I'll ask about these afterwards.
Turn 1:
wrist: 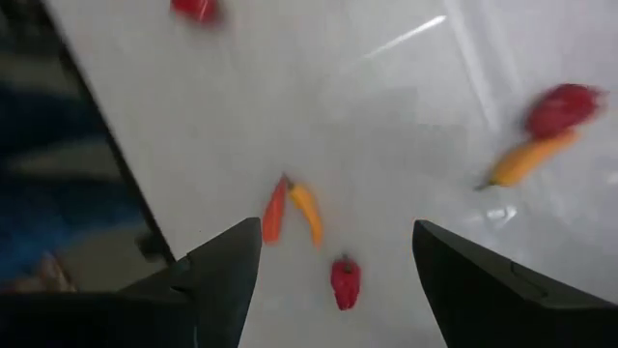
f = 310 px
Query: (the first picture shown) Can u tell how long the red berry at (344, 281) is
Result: The overall length of the red berry at (344, 281) works out to 4.1 cm.
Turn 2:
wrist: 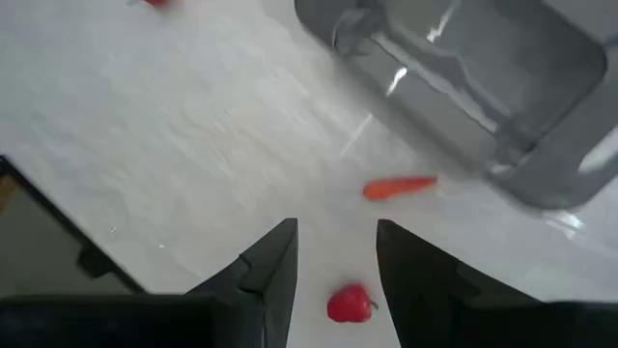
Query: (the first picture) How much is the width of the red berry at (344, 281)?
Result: The physical width of the red berry at (344, 281) comes out to 2.2 cm.
